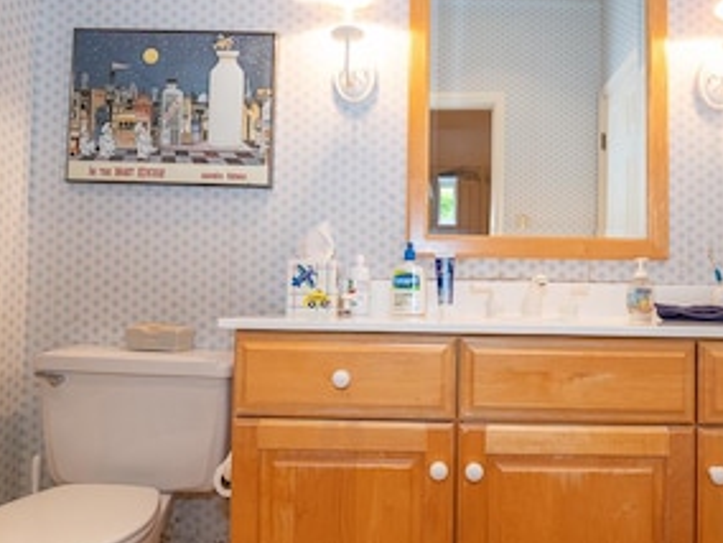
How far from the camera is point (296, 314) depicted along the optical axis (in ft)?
5.23

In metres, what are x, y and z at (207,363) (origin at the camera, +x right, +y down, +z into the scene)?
(-0.38, 0.24, 1.58)

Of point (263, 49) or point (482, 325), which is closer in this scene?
point (482, 325)

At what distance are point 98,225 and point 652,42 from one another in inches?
69.4

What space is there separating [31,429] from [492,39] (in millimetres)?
1825

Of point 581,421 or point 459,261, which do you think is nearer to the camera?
point 581,421

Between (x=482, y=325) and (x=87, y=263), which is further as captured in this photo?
(x=87, y=263)

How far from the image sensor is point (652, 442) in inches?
46.8

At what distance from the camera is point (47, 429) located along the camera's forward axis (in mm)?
1646

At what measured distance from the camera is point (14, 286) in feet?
6.33

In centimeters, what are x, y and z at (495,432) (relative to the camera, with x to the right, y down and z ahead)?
(29, 34, 123)

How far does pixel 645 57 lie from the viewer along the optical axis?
1764 millimetres

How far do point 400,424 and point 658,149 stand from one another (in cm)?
116

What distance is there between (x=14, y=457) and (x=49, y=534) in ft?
2.41

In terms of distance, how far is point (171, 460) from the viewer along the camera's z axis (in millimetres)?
1592

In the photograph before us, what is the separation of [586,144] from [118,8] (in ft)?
4.87

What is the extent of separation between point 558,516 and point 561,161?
1.01 metres

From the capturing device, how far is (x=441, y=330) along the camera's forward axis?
126 cm

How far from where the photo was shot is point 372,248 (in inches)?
72.3

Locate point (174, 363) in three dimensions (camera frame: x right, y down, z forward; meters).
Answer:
(-0.46, 0.24, 1.59)

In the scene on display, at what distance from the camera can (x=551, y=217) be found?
1.74 m
